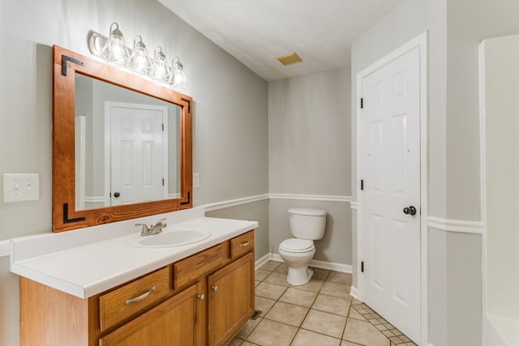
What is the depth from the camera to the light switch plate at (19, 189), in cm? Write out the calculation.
Opposite edges: (3, 188), (39, 188)
Actual size across the view ~ 16.0 cm
Size in the image = 39 - 3 = 36 px
Focal length ~ 260 px
Distance from the camera = focal length * actual size / size in the image = 260 * 16.0 / 36 = 115.6 cm
